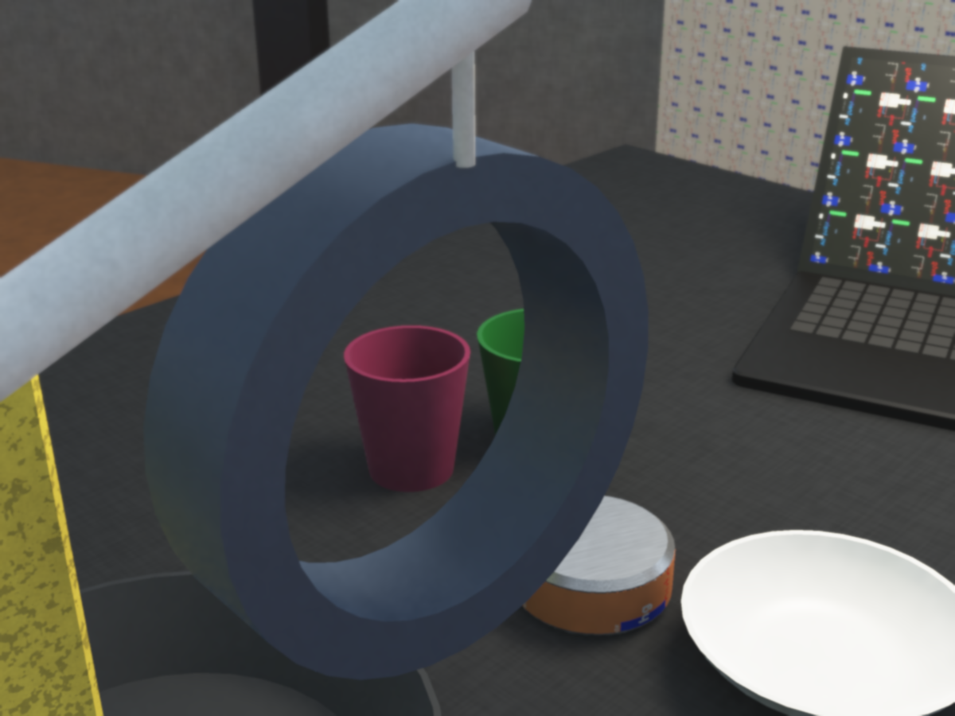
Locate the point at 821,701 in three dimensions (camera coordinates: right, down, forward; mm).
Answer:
(161, 161, 567)

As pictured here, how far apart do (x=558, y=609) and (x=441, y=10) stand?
47.1 centimetres

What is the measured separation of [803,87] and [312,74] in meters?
2.204

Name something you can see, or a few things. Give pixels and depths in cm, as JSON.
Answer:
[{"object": "can", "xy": [610, 574], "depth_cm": 60.4}, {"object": "cup", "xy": [411, 408], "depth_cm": 70.1}]

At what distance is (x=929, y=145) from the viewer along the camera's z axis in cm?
97.2

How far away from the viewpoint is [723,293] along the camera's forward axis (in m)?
1.001

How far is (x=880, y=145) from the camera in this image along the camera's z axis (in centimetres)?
98.7

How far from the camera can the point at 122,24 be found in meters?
4.070

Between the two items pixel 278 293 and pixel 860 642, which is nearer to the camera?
pixel 278 293

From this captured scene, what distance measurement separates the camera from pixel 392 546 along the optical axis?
0.816 ft

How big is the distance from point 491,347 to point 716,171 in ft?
1.965

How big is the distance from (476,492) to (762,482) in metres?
0.521

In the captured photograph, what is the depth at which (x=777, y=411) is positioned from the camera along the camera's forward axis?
82.3 cm

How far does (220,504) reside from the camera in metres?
0.184

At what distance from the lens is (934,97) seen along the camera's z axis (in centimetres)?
97.0

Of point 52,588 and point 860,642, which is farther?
point 860,642

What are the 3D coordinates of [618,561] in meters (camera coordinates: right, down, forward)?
(0.072, 0.103, 0.614)

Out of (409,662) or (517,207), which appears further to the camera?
(409,662)
